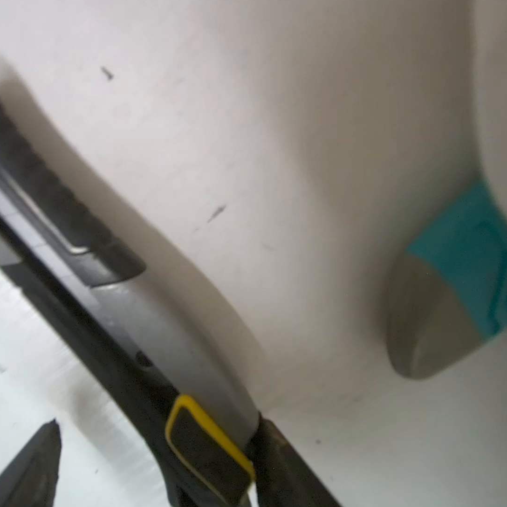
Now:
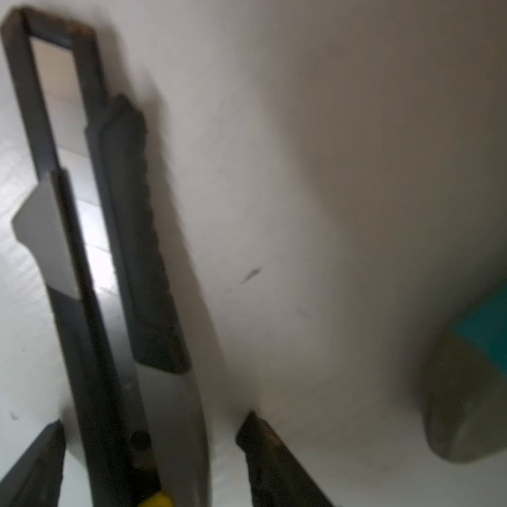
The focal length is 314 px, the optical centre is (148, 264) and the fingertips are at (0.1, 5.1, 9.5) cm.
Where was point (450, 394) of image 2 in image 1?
[406, 315]
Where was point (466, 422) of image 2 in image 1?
[422, 338]
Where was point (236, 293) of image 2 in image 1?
[204, 231]
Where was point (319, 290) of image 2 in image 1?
[281, 224]
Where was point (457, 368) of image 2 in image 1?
[410, 289]
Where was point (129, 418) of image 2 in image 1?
[123, 346]
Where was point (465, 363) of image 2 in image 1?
[416, 283]
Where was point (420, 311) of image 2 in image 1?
[374, 240]
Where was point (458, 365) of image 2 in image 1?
[410, 286]
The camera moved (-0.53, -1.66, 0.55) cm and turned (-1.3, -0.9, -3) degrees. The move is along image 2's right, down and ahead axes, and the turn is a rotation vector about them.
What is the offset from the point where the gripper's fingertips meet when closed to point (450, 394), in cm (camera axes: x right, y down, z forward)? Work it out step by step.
Same point in image 1: (406, 315)
Lens distortion: small
Without the rotation = (406, 315) rotated by (1.3, 0.9, 3) degrees = (410, 322)
Disparity in y = 322 - 394 = -72 px
Pixels from centre = 322 - 264 = 58 px
Depth = (focal length × move down - pixels from centre × move ahead) / disparity = (314 × (-1.66) - 58 × 0.55) / (-72) = (-521.24 - 31.9) / (-72) = -553.14 / (-72) = 7.7 cm
Right of the camera ≈ 7.4 cm
Down from the camera ≈ 3.0 cm
Offset = (right, down, depth) - fingertips = (7.4, 3.0, 7.7) - (0.1, 5.1, 9.5) = (7.3, -2.1, -1.8) cm
If I closed now, would that point be between the fingertips? no
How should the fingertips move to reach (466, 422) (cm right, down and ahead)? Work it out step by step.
Same point in image 1: (422, 338)
Lens distortion: small
Without the rotation = (422, 338) rotated by (1.3, 0.9, 3) degrees = (425, 346)
Disparity in y = 346 - 422 = -76 px
Pixels from centre = 346 - 264 = 82 px
Depth = (focal length × move down - pixels from centre × move ahead) / disparity = (314 × (-1.66) - 82 × 0.55) / (-76) = (-521.24 - 45.1) / (-76) = -566.34 / (-76) = 7.5 cm
Right of the camera ≈ 7.6 cm
Down from the camera ≈ 3.5 cm
Offset = (right, down, depth) - fingertips = (7.6, 3.5, 7.5) - (0.1, 5.1, 9.5) = (7.5, -1.6, -2.0) cm
If I closed now, would that point be between the fingertips? no
